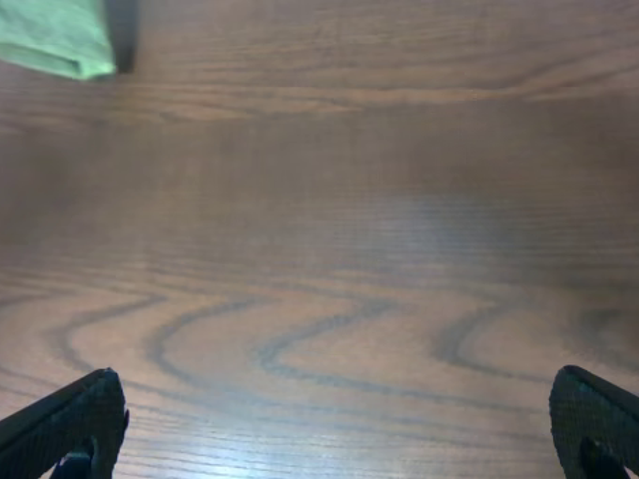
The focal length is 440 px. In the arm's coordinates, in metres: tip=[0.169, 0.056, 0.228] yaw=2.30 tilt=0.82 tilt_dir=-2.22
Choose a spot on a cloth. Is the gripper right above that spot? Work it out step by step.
Cloth: pixel (44, 34)
Where the gripper would land: (398, 413)
Error right in the picture ≈ -0.289 m
Error up in the picture ≈ 0.311 m
Picture right, in the arm's axes = (cos(yaw), sin(yaw)) = (cos(2.30), sin(2.30)) = (-0.666, 0.746)
Picture up, in the arm's axes = (-sin(yaw), cos(yaw)) = (-0.746, -0.666)
Move = error right × picture right + error up × picture up = -0.289 × (-0.666, 0.746) + 0.311 × (-0.746, -0.666) = (-0.040, -0.423) m
New position = tip + move = (0.169, 0.056) + (-0.040, -0.423) = (0.129, -0.367) m
Length of the move = √((-0.040)² + (-0.423)²) = 0.425 m
Lined up (within 0.02 m)? 0.425 ≥ 0.02, so no
